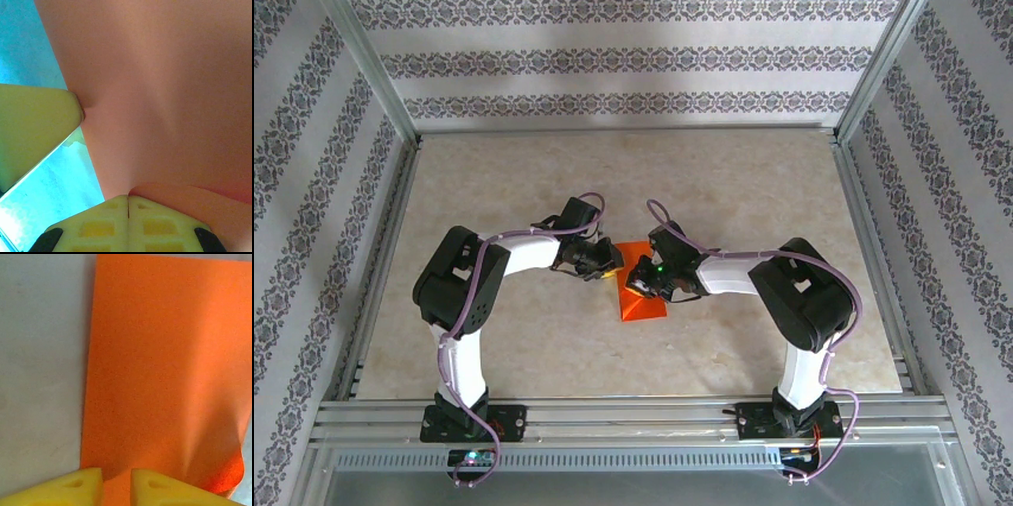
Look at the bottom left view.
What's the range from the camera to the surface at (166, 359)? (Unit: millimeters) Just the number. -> 94
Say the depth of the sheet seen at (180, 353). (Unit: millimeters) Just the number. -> 97
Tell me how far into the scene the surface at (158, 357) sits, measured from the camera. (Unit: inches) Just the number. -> 4
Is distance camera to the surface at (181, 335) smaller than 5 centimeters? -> no
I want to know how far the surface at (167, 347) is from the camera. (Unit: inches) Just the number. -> 4
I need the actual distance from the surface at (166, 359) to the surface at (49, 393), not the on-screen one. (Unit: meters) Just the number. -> 0.04
